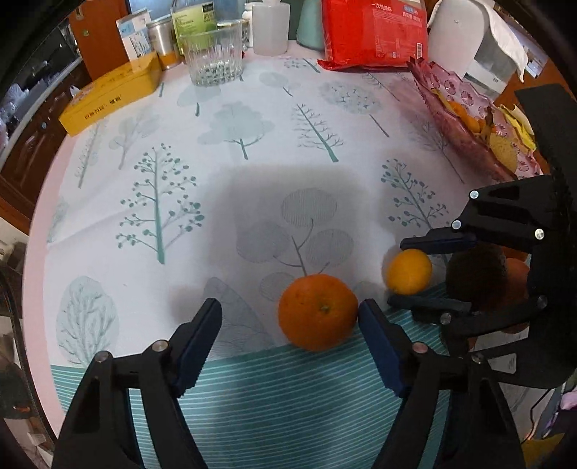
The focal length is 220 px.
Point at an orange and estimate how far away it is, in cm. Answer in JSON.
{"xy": [317, 311], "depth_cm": 10.7}
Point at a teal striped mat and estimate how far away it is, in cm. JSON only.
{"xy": [288, 389], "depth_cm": 12.1}
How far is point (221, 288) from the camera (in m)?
0.142
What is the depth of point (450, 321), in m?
0.093
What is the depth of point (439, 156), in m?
0.208
